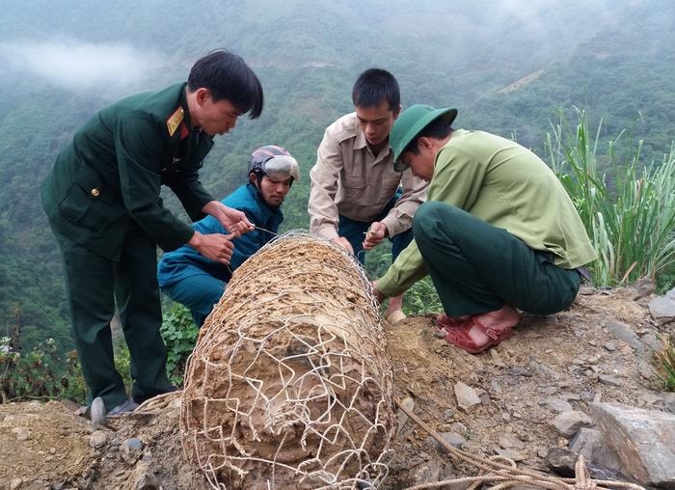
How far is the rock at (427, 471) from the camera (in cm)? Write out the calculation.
Edge pixels: (415, 471), (441, 471)
True size ≈ 8.6 cm
Size in pixels = 441 - 415 = 26 px
Focal length ≈ 510 px
Depth = focal length × true size / size in pixels = 510 × 8.6 / 26 = 168.7 cm
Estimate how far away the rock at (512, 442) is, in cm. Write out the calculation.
Edge pixels: (498, 442), (524, 444)
True size ≈ 9.7 cm
Size in pixels = √((524 - 498)² + (444 - 442)²) = 26 px
Depth = focal length × true size / size in pixels = 510 × 9.7 / 26 = 190.3 cm
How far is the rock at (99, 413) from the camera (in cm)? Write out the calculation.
Edge pixels: (96, 397), (100, 426)
True size ≈ 11.2 cm
Size in pixels = √((100 - 96)² + (426 - 397)²) = 29 px
Depth = focal length × true size / size in pixels = 510 × 11.2 / 29 = 197.0 cm
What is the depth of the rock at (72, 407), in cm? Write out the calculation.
Edge pixels: (60, 401), (79, 409)
True size ≈ 10.0 cm
Size in pixels = √((79 - 60)² + (409 - 401)²) = 21 px
Depth = focal length × true size / size in pixels = 510 × 10.0 / 21 = 242.9 cm
